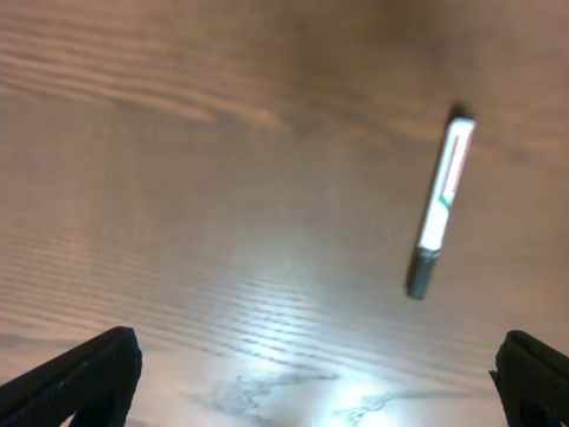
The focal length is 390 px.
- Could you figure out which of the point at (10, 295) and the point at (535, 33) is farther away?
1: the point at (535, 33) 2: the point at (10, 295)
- 2
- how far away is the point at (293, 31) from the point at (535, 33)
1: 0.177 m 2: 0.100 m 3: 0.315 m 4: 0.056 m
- 1
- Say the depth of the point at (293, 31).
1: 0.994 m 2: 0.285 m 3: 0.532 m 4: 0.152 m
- 2
